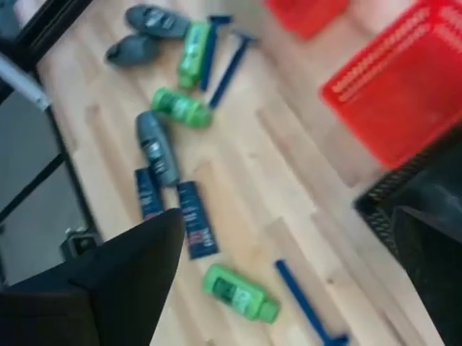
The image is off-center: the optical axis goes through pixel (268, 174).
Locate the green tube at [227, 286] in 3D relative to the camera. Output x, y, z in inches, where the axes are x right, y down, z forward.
[-1.8, 5.4, 14.8]
